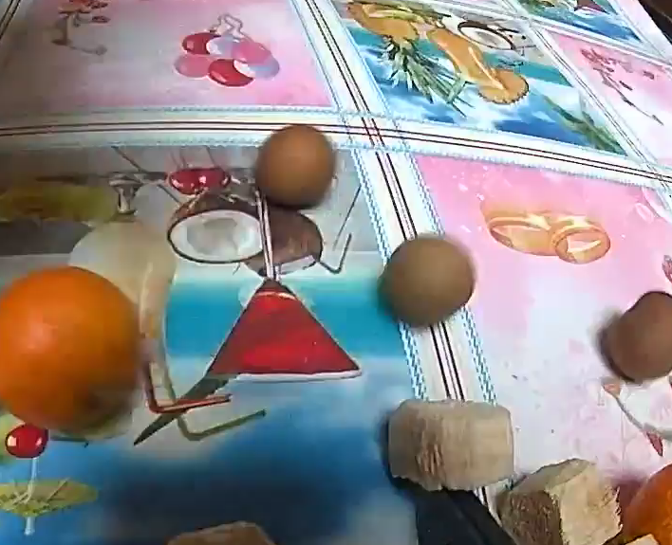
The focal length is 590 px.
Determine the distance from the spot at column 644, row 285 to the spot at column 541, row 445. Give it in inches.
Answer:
Around 3.3 inches.
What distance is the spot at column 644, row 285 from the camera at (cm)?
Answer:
Around 18.2 centimetres.
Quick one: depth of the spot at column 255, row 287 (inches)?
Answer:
Around 5.6 inches.
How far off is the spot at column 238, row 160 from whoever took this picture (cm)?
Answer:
Around 17.0 centimetres.
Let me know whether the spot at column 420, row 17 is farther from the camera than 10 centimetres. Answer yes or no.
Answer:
Yes.
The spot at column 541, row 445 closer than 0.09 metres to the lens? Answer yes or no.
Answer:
No.
